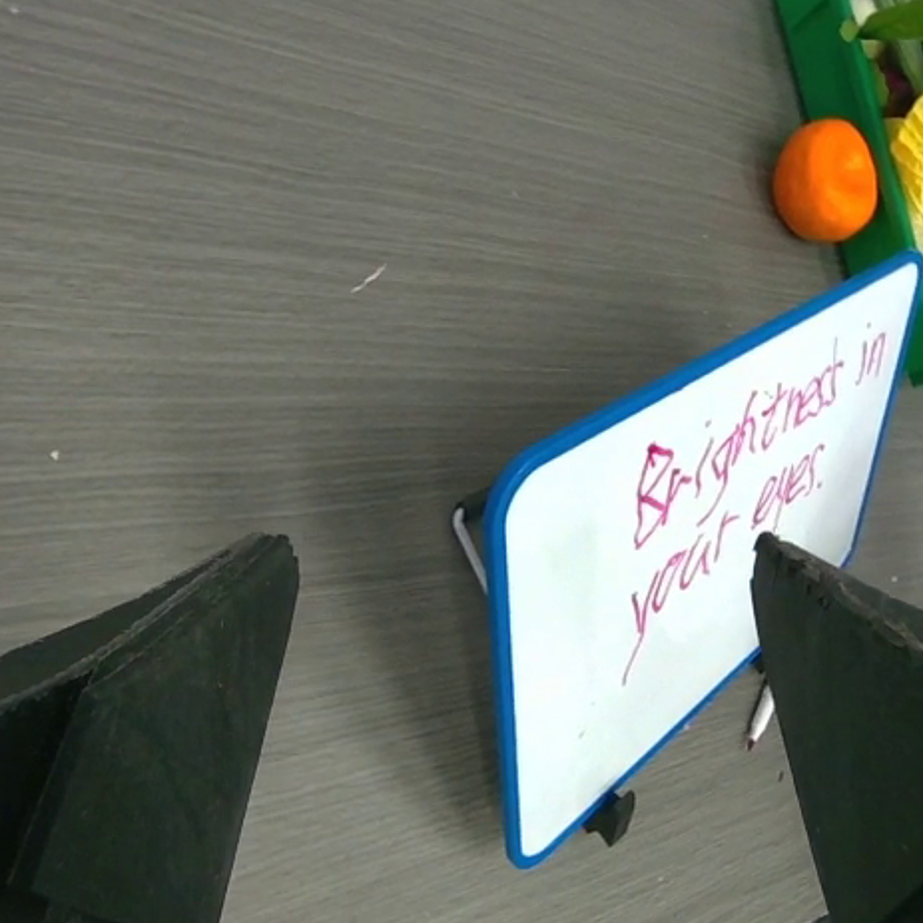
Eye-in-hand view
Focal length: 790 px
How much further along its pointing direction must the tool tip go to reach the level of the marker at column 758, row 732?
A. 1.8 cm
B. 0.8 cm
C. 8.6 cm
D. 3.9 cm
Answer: C.
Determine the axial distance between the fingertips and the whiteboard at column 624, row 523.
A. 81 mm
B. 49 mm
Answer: A.
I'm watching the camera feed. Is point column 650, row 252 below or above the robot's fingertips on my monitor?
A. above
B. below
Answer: A.
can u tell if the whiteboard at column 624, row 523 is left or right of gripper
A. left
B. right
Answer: B.
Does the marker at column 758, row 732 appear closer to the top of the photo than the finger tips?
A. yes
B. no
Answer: B.
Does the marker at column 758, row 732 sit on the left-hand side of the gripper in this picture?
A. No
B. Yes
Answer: A.
